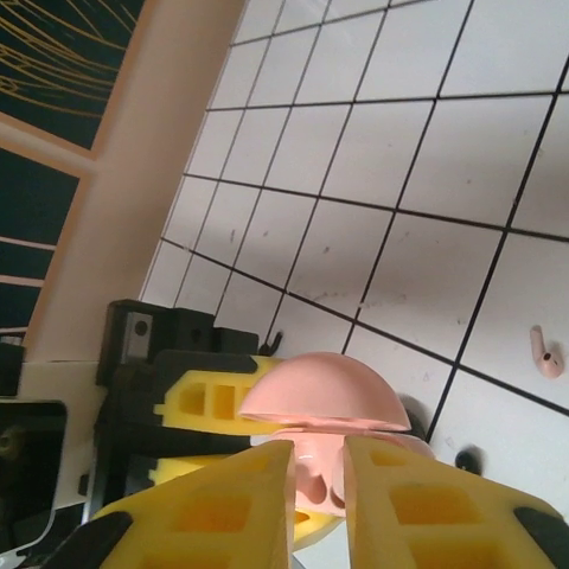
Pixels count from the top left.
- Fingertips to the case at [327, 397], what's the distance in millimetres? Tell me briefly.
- The gap is 19 millimetres.
